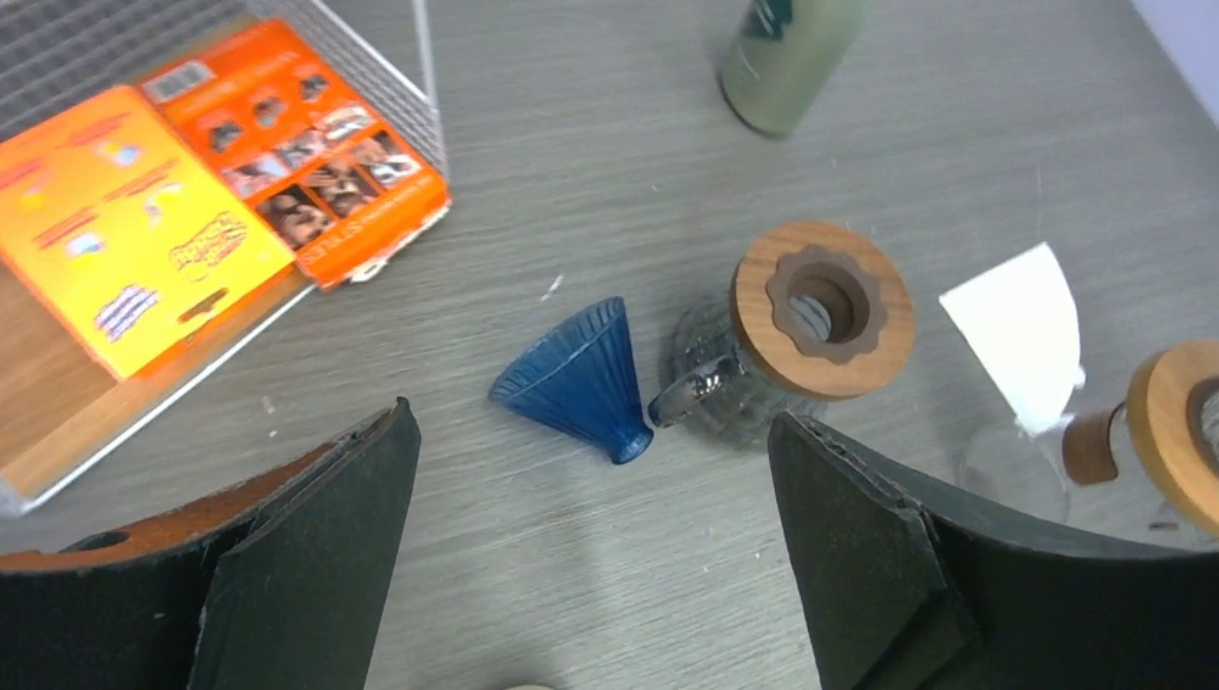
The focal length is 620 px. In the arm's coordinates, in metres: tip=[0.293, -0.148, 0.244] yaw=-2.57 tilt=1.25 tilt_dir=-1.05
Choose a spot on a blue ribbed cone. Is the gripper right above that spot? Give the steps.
Blue ribbed cone: at (569, 387)
Spot straight below the gripper: (538, 523)
Gap right in the image ~ 0.012 m
Gap up in the image ~ 0.069 m
Image right, in the arm's axes = (cos(yaw), sin(yaw)) = (cos(-2.57), sin(-2.57)) = (-0.841, -0.541)
Image up, in the arm's axes = (-sin(yaw), cos(yaw)) = (0.541, -0.841)
Move = gap right * image right + gap up * image up = 0.012 * (-0.841, -0.541) + 0.069 * (0.541, -0.841) = (0.027, -0.065) m
Goal = tip + move = (0.293, -0.148) + (0.027, -0.065) = (0.320, -0.213) m
Distance to move = sqrt(0.027**2 + (-0.065)**2) = 0.070 m
Lined up (within 0.02 m)? 0.070 >= 0.02, so no
